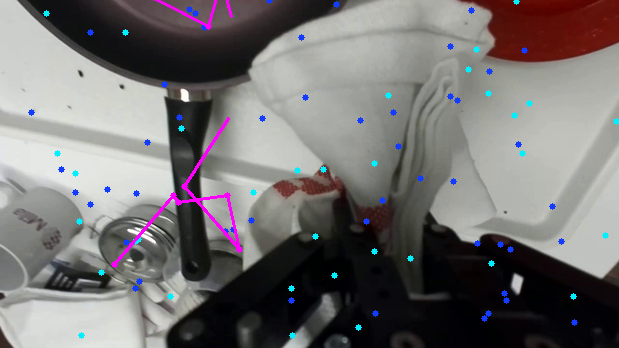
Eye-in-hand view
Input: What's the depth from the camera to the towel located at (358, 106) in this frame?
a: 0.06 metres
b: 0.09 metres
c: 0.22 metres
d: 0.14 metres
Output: d
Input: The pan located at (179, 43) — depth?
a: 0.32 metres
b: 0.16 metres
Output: a
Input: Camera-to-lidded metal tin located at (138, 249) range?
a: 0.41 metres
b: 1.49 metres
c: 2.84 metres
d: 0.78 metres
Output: a
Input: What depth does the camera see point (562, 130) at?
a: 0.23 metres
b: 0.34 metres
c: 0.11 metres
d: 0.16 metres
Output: b
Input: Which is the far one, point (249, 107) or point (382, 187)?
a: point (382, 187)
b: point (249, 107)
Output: b
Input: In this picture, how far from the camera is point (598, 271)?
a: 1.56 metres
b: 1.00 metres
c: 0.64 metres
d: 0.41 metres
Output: d
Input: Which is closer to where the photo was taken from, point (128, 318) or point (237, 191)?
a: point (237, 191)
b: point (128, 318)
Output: a
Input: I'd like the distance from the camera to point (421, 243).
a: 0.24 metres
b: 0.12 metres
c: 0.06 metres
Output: b
